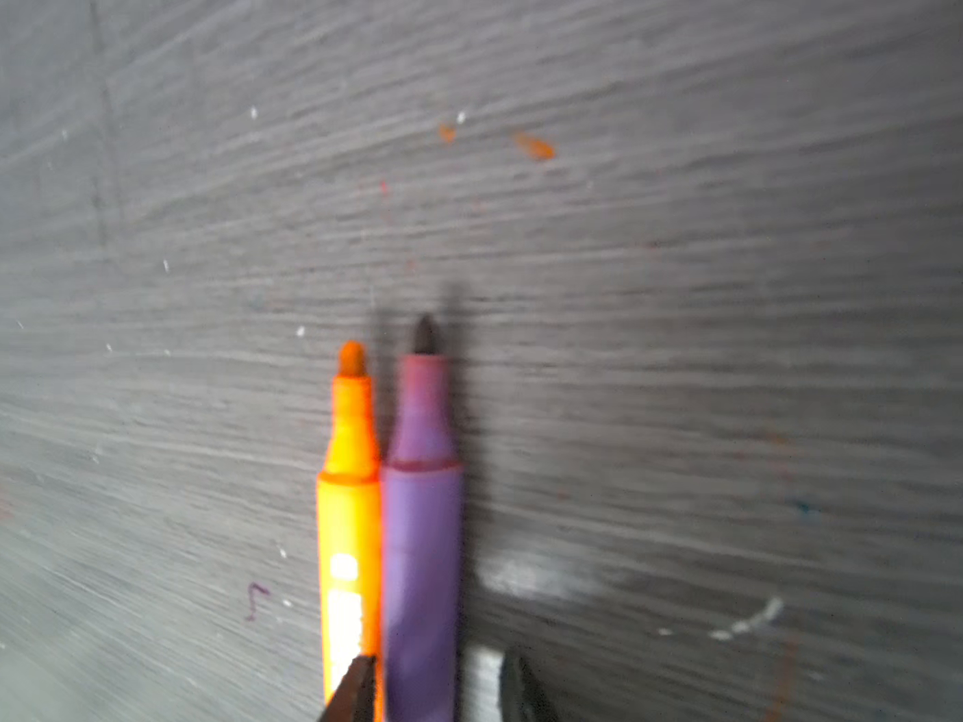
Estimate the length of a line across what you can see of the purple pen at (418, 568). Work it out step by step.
Real size ≈ 1.5 cm
Endpoints: (383, 568), (459, 568)
Size in the image = 459 - 383 = 76 px
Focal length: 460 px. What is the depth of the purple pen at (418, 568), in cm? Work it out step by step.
Depth = focal length * real size / size in the image = 460 * 1.5 / 76 = 9.1 cm
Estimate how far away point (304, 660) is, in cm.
12.7
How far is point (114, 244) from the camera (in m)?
0.138
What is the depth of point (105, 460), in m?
0.163
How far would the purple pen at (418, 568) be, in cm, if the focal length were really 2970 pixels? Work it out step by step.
Depth = focal length * real size / size in the image = 2970 * 1.5 / 76 = 58.6 cm
